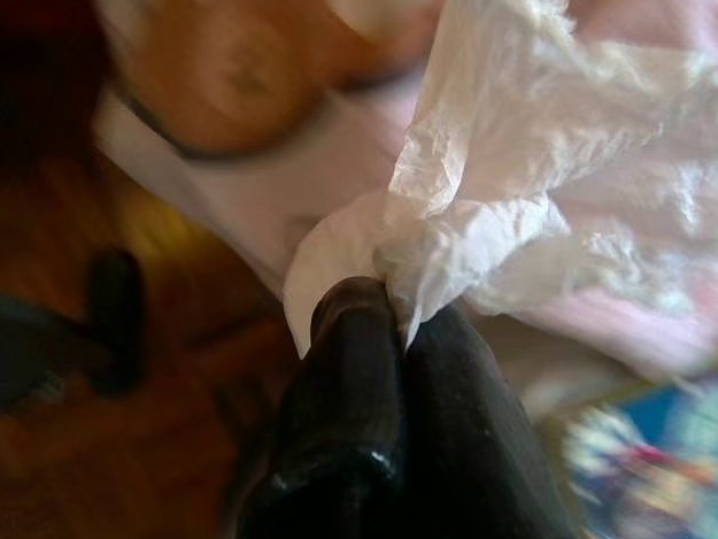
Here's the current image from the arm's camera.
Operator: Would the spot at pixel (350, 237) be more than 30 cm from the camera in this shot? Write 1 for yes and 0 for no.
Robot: 0
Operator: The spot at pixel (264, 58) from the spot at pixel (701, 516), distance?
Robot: 27.2 cm.
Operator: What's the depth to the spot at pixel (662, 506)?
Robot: 21.0 cm.
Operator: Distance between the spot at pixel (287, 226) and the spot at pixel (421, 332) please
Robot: 13.3 cm.
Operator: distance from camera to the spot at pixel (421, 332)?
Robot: 6.7 cm.
